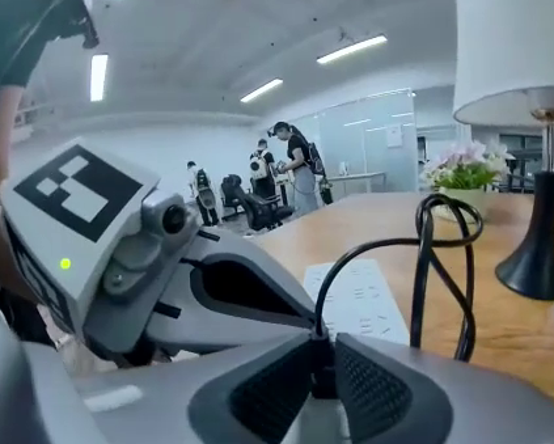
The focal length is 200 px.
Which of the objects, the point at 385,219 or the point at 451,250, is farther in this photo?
the point at 385,219

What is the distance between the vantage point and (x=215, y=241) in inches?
5.69

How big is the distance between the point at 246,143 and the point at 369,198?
17.300 ft

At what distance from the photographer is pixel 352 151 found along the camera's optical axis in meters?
3.757

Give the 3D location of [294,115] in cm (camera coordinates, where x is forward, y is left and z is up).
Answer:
(456.1, -33.0, 258.0)

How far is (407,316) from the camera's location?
148 mm

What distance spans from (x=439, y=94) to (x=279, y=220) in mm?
3814

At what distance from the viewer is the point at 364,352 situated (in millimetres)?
71

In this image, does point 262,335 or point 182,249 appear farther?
point 182,249

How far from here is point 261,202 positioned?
8.099 feet

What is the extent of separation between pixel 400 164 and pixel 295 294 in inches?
158.04

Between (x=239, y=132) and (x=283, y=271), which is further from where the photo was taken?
(x=239, y=132)

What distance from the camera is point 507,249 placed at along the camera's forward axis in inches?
7.06

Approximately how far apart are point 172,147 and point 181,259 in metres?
5.144

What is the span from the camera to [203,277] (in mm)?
126

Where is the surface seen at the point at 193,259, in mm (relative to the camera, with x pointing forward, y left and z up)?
(127, 55, -24)

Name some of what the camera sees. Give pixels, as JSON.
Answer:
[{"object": "cord", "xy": [419, 282]}]

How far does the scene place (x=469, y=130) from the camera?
231.6 cm
